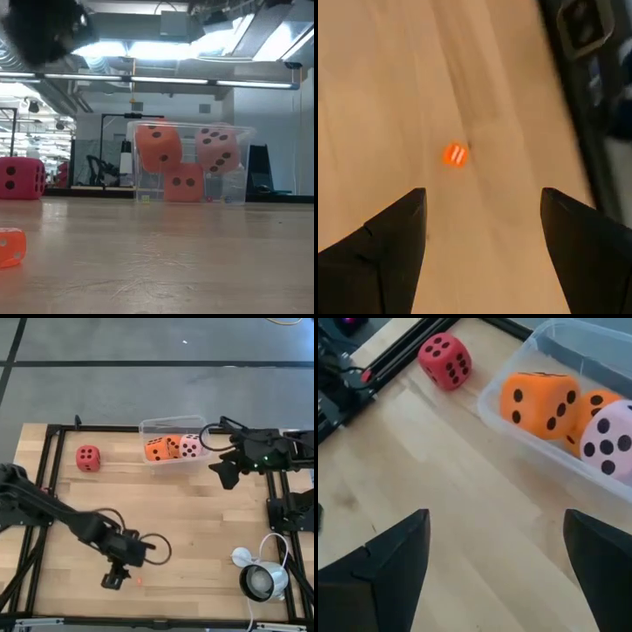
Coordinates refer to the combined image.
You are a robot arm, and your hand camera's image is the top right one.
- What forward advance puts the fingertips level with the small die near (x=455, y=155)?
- 0.125m
